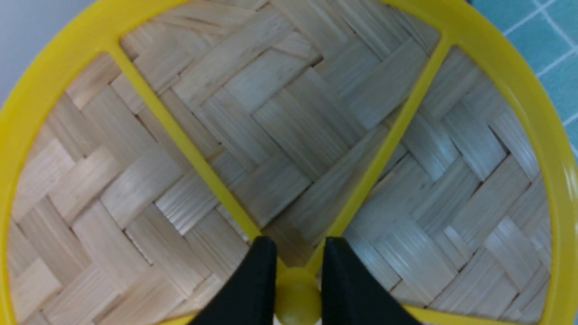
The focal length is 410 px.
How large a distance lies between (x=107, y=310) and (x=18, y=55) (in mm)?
152

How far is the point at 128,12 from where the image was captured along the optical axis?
0.454 ft

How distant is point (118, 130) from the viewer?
137mm

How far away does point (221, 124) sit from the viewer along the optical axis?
0.447 feet

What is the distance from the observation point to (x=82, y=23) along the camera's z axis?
136 millimetres

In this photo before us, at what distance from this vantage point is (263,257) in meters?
0.101

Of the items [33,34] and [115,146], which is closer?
[115,146]

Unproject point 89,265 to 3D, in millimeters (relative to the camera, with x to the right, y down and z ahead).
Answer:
(-65, 32, 133)

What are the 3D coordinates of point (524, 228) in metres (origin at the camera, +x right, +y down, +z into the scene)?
(0.083, 0.022, 0.146)

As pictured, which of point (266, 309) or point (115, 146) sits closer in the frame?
point (266, 309)

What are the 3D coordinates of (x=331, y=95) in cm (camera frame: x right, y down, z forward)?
(1.4, -2.5, 13.8)

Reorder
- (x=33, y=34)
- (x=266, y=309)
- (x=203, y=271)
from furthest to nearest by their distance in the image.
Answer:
1. (x=33, y=34)
2. (x=203, y=271)
3. (x=266, y=309)

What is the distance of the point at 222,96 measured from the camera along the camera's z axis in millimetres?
137

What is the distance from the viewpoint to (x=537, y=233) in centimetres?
14.6

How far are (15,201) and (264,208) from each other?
0.084 m

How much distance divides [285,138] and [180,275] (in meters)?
0.056

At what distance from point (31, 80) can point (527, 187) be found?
0.174 metres

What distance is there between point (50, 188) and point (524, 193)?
0.164 m

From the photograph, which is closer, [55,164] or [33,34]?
[55,164]

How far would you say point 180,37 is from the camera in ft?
0.456

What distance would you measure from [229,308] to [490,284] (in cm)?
10.4

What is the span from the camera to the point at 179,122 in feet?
0.448

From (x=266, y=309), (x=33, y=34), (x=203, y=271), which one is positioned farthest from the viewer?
(x=33, y=34)
